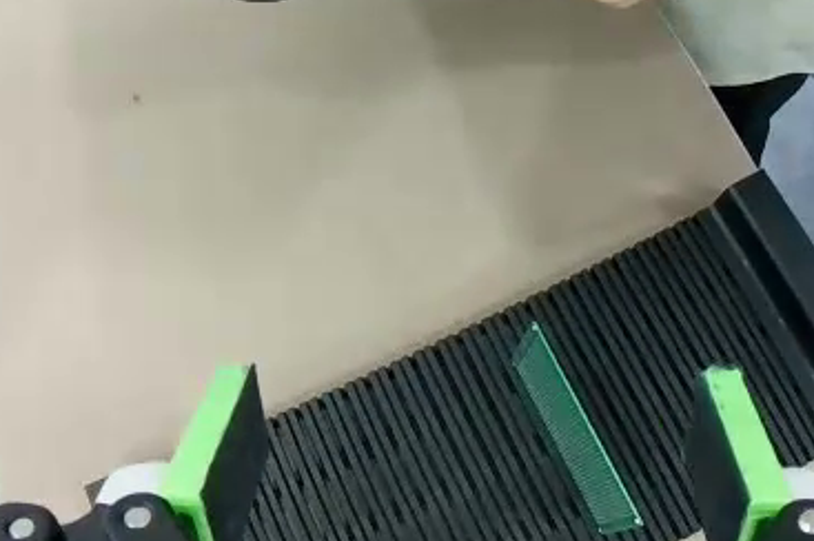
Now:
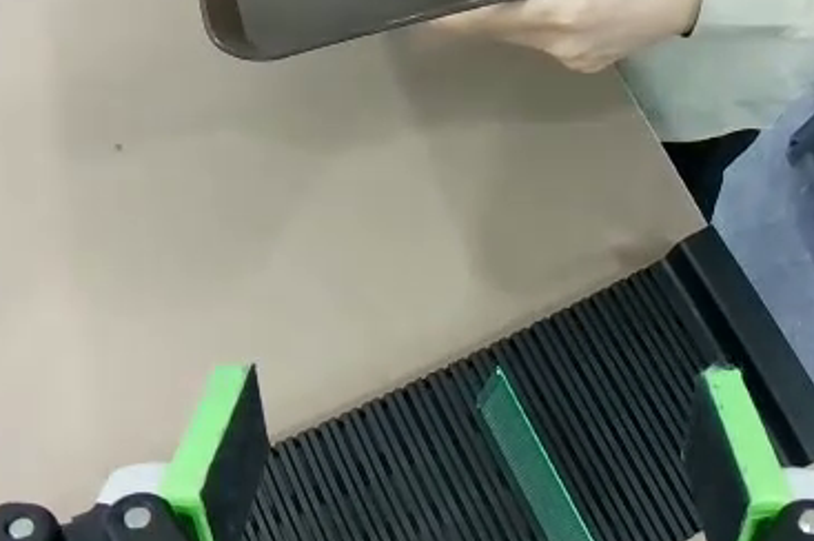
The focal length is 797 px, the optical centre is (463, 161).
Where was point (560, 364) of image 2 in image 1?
[601, 319]
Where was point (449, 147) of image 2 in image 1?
[482, 90]
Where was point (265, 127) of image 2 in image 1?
[288, 74]
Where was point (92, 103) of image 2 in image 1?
[109, 55]
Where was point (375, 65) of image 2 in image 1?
[399, 10]
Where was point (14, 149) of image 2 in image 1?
[30, 106]
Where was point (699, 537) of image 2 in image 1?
hidden
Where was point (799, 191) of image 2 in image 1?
out of view
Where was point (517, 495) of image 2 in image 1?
[555, 460]
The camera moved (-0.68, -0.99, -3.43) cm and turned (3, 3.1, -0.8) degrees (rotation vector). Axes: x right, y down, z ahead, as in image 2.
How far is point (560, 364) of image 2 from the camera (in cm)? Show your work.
Same point in image 1: (601, 319)
Lens distortion: small
Without the rotation = (601, 319) rotated by (-3, -3.1, 0.8) degrees = (556, 363)
Parallax in x = 556 − 560 = -4 px, too small to triangulate
Depth ≈ 52.6 cm
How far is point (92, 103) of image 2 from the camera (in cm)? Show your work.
Same point in image 1: (109, 55)
Lens distortion: too large to triangulate
Depth ≈ 64.4 cm
